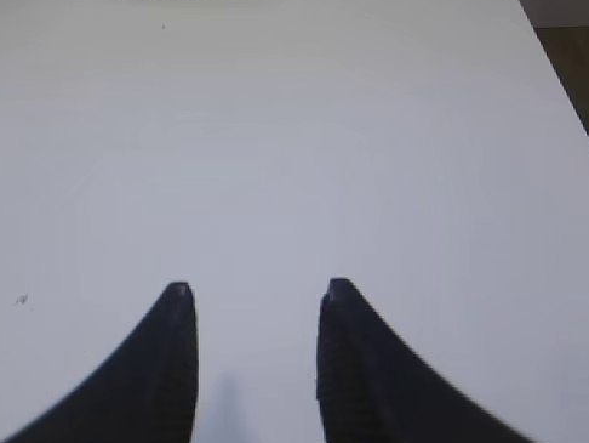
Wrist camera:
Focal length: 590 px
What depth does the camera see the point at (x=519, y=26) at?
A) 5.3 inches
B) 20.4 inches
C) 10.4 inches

B)

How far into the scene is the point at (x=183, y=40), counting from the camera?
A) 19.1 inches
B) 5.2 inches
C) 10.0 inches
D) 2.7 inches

A)

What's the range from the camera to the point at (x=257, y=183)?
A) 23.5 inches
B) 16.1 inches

B)

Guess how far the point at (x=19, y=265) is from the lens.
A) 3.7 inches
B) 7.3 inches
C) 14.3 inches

C)

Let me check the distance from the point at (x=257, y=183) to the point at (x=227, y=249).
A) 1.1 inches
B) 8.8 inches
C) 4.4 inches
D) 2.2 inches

D)

